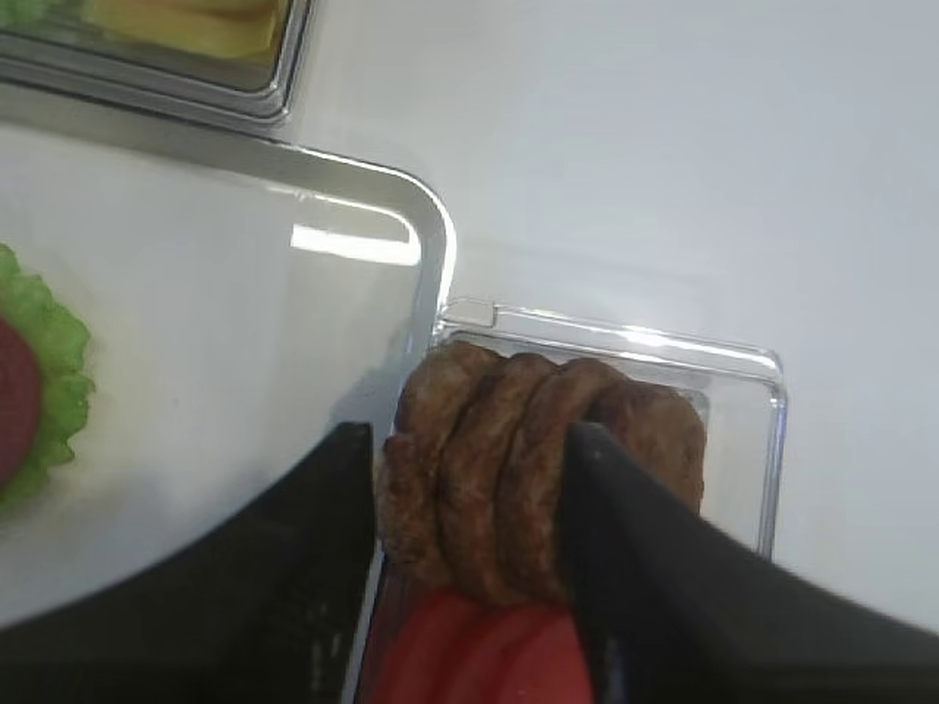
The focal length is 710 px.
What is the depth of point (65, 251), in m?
0.285
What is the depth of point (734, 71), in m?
0.330
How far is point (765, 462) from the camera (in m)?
0.316
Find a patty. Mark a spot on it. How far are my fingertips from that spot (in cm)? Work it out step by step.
Where the fingertips would meet: pixel (470, 476), depth ≈ 12.2 cm
Patty: pixel (477, 448), depth ≈ 23.1 cm
Ahead = object depth - fingertip depth = 23.1 - 12.2 = 10.9 cm
Right of the fingertips ≈ 0.2 cm
Down from the fingertips ≈ 1.3 cm
Distance = √(ahead² + right² + down²) = √(10.9² + 0.2² + 1.3²) = 11.0 cm
